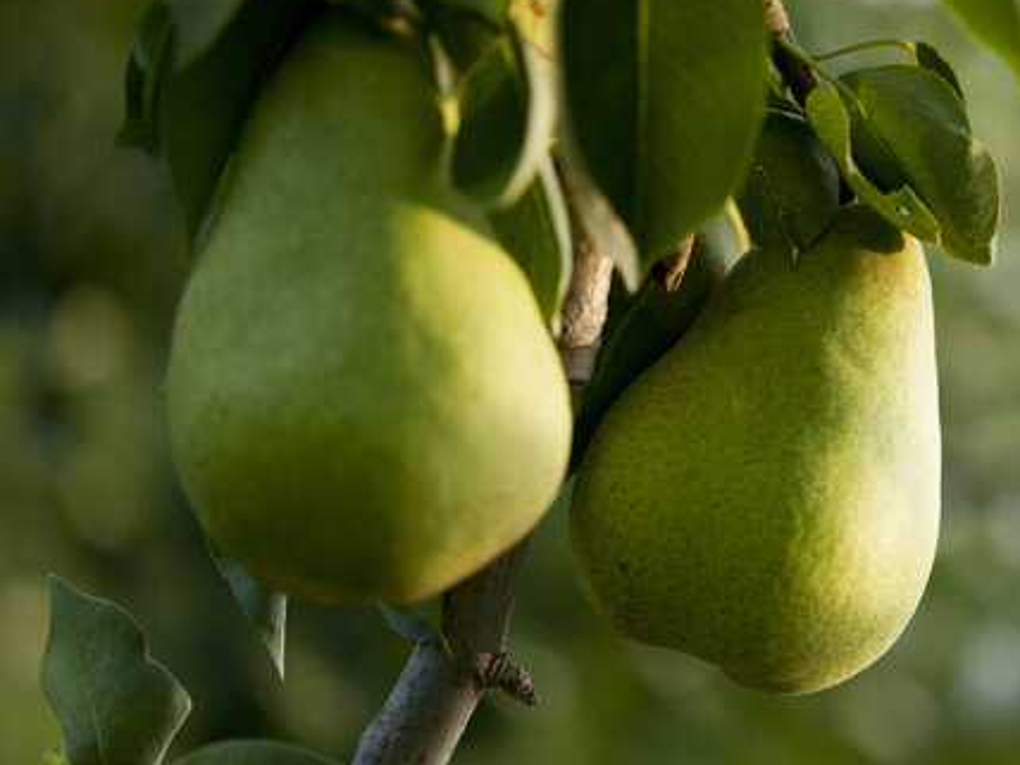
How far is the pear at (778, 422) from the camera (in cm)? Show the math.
Edges: (848, 207), (845, 680)
Actual size: about 9.2 cm
Apparent size = sqrt((848 - 845)^2 + (680 - 207)^2) = 473 px
Focal length: about 7150 px
Distance from the camera = focal length * actual size / apparent size = 7150 * 9.2 / 473 = 139.1 cm
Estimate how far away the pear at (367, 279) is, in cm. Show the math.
Edges: (345, 14), (345, 602)
Actual size: about 10.5 cm
Apparent size = 602 - 14 = 588 px
Distance from the camera = focal length * actual size / apparent size = 7150 * 10.5 / 588 = 127.7 cm
